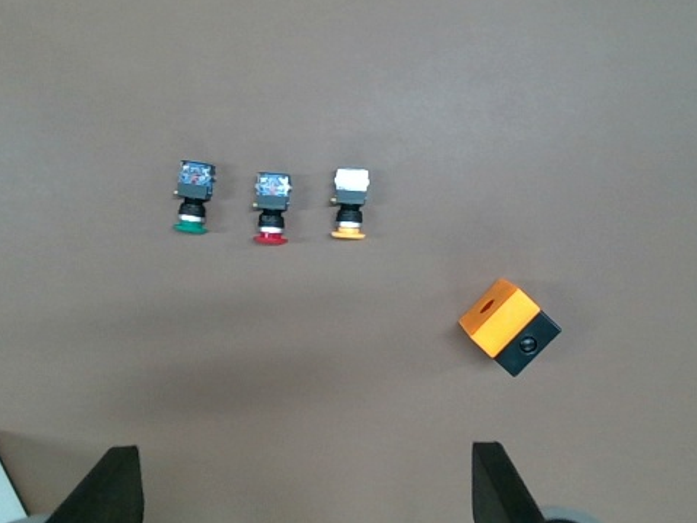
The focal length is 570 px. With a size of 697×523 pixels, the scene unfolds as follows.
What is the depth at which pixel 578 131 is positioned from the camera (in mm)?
636

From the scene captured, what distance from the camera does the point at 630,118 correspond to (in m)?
0.634

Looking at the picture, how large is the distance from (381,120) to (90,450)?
531 millimetres

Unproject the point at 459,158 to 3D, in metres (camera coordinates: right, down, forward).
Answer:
(0.126, -0.118, 0.641)

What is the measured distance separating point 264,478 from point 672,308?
1.738 ft

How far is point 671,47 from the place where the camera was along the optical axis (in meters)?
0.623

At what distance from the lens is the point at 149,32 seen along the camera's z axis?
0.624 m

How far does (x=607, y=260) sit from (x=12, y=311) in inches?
27.79

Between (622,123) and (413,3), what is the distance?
0.271 meters

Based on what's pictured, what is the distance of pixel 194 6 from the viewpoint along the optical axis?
620 mm

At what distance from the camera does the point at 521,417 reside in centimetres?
68.1

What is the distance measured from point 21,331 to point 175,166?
10.80 inches

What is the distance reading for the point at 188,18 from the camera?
62.1 centimetres

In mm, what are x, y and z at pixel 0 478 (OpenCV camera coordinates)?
(-419, 261, 675)

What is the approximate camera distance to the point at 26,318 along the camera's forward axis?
0.667 m

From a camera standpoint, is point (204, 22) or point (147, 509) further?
point (147, 509)

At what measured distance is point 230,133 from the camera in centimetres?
63.9

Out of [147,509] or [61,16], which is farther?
[147,509]

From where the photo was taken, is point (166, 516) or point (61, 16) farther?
point (166, 516)

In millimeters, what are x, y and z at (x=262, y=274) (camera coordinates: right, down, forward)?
(-101, 15, 660)

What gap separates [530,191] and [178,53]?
430mm
